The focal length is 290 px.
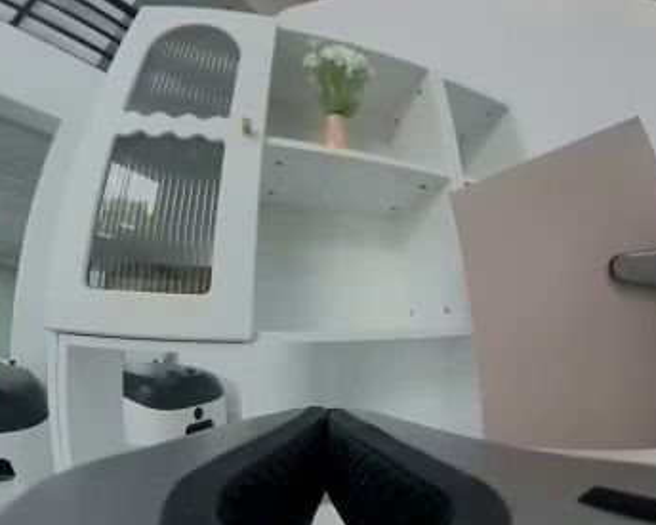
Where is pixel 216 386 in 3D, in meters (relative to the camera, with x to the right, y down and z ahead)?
(-0.508, 0.567, 1.200)

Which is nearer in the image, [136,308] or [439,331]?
[136,308]

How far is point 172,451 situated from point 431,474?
0.073 meters

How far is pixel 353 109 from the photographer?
1.965 feet

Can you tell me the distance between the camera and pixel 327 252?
0.699 metres

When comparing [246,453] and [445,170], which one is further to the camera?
[445,170]

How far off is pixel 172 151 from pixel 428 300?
1.925ft

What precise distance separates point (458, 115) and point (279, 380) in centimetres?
117.7

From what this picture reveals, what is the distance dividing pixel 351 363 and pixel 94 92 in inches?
82.86

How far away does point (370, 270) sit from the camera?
722 millimetres

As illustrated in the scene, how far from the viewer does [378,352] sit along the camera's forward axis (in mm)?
976

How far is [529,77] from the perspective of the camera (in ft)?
2.779

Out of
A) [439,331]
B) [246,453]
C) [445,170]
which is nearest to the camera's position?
[246,453]

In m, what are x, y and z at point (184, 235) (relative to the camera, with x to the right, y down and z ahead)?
(-0.202, -0.038, 0.377)

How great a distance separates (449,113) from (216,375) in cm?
139.9

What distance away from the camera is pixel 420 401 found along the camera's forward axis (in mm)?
858

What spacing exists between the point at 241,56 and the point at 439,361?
968 millimetres

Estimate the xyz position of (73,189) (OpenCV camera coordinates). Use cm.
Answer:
(-37.3, -10.8, 33.3)

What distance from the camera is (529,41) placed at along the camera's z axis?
874 millimetres

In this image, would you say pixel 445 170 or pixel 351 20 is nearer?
pixel 445 170

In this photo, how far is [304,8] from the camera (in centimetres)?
188.0

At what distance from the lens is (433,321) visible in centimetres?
61.7

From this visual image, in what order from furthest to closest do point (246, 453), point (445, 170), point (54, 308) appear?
point (445, 170), point (54, 308), point (246, 453)
